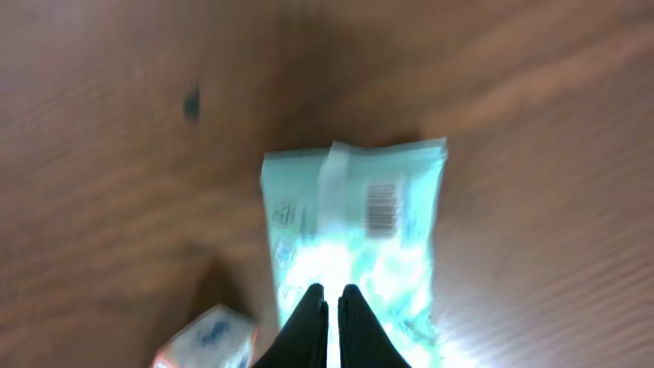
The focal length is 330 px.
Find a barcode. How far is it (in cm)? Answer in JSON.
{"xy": [382, 198], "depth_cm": 13.9}
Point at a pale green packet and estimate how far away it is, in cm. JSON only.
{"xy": [351, 197], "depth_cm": 14.1}
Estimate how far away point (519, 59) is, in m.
0.16
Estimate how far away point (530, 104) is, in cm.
15.8
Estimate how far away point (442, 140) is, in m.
0.16
